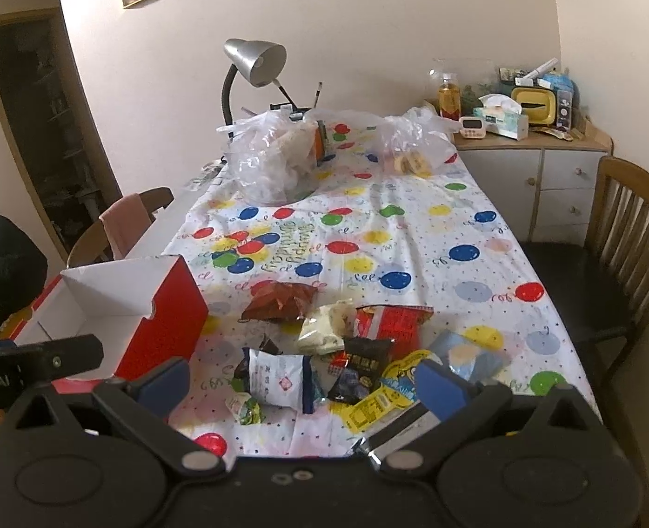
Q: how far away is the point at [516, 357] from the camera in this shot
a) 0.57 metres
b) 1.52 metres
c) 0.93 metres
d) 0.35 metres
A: d
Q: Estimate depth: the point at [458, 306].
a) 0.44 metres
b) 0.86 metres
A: a
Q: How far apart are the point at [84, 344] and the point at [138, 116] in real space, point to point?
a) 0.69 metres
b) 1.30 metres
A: b
